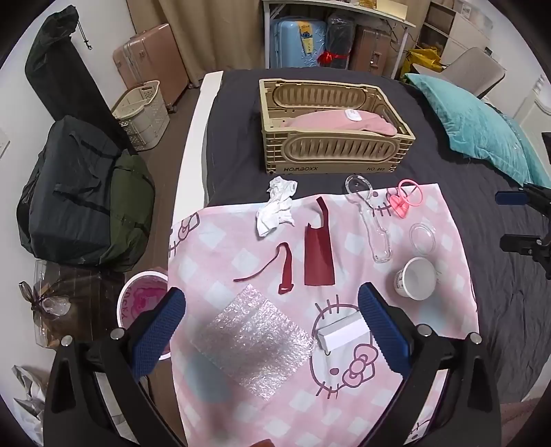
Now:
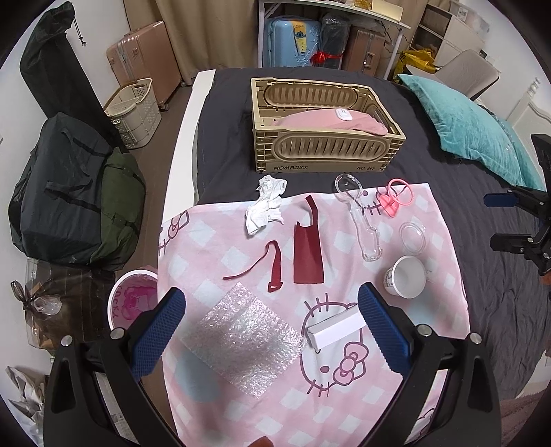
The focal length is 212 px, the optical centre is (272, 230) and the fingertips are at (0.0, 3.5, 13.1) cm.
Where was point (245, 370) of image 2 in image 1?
[254, 372]
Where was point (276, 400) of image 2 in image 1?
[285, 401]
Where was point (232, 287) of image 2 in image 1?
[243, 289]
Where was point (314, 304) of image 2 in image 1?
[325, 306]
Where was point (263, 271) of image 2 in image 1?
[274, 273]
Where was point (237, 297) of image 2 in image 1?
[248, 299]
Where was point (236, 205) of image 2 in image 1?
[247, 207]
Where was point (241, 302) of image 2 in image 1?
[251, 304]
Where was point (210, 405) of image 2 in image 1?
[219, 407]
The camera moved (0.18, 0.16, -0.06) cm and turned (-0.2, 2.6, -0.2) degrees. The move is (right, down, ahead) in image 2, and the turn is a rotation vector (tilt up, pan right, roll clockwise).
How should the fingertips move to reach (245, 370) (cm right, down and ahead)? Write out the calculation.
Same point in image 1: (254, 372)
Lens distortion: too large to triangulate
Depth by eye ≈ 25.7 cm
Right of the camera ≈ -3.9 cm
Down from the camera ≈ 20.4 cm
From the fingertips = (right, down, depth) - fingertips = (-3.9, 20.4, 25.7) - (0.0, 3.5, 13.1) = (-3.9, 16.9, 12.6) cm
Would the fingertips close on that exact spot? no
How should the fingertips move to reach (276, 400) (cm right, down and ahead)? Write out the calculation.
Same point in image 1: (285, 401)
Lens distortion: too large to triangulate
Depth by eye ≈ 24.8 cm
Right of the camera ≈ 0.6 cm
Down from the camera ≈ 26.1 cm
From the fingertips = (right, down, depth) - fingertips = (0.6, 26.1, 24.8) - (0.0, 3.5, 13.1) = (0.6, 22.6, 11.7) cm
Would the fingertips close on that exact spot? no
